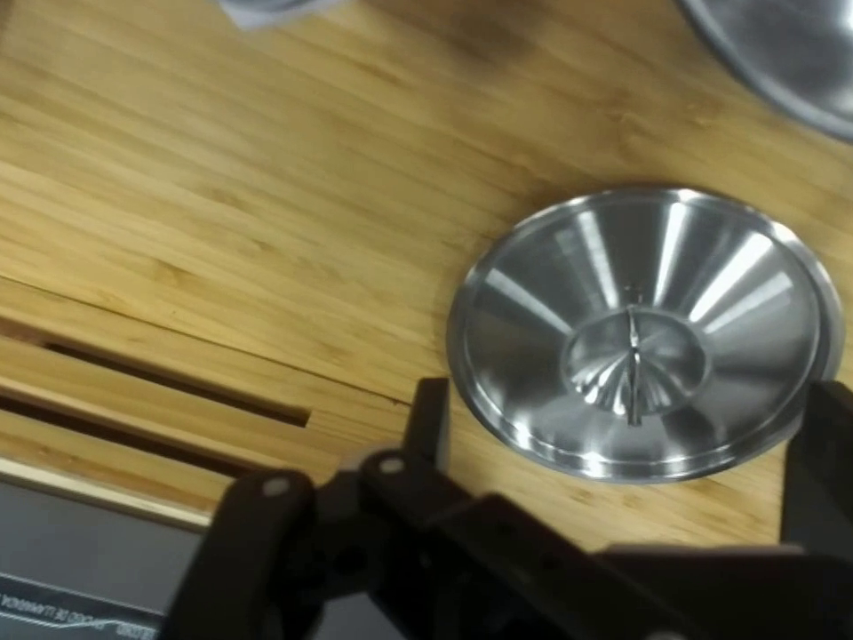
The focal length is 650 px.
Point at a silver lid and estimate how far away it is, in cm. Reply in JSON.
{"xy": [732, 356], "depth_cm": 20.4}
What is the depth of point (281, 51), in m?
0.169
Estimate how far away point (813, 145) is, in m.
0.166
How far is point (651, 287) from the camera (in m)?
0.193
